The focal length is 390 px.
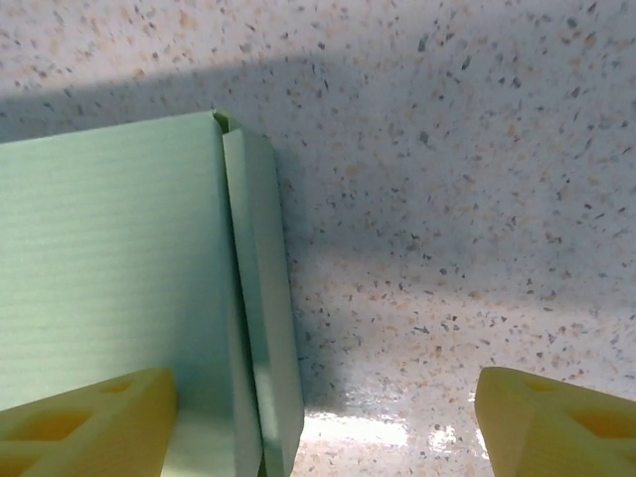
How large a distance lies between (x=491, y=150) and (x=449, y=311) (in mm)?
58

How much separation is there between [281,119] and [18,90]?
0.108m

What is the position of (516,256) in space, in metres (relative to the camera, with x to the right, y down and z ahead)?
(0.069, 0.005, 0.135)

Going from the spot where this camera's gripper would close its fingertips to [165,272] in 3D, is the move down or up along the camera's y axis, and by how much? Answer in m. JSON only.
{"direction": "up", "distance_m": 0.027}

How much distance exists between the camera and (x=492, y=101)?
0.131 metres

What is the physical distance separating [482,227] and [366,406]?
0.079m

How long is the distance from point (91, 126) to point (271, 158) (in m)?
0.076

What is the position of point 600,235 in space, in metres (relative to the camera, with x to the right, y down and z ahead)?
(0.095, -0.003, 0.131)

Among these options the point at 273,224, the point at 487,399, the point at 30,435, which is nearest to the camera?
the point at 30,435

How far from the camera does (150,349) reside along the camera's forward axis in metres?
0.100

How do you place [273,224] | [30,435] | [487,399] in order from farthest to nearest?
1. [273,224]
2. [487,399]
3. [30,435]

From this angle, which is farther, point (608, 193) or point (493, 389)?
point (608, 193)

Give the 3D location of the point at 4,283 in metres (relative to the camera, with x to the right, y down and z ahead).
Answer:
(-0.088, 0.011, 0.107)

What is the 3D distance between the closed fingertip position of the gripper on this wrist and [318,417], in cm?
6.5

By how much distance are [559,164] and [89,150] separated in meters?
0.145

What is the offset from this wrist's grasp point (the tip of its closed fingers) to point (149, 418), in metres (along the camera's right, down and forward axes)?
(-0.037, 0.003, -0.012)

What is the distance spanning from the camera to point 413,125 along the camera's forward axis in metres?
0.135

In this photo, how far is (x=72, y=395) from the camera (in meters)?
0.076

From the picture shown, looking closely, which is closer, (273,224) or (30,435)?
(30,435)

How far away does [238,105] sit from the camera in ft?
0.468

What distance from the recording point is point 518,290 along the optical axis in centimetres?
13.6

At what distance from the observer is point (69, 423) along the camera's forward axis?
0.072 meters

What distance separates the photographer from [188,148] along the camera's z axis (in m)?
0.099

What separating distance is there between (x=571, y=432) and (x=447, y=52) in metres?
0.119

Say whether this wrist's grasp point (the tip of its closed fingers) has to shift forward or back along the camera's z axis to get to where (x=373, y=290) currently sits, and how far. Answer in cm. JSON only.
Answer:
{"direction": "forward", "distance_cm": 4.9}

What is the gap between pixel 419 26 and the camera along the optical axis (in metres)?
0.132

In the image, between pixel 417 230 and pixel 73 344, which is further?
pixel 417 230
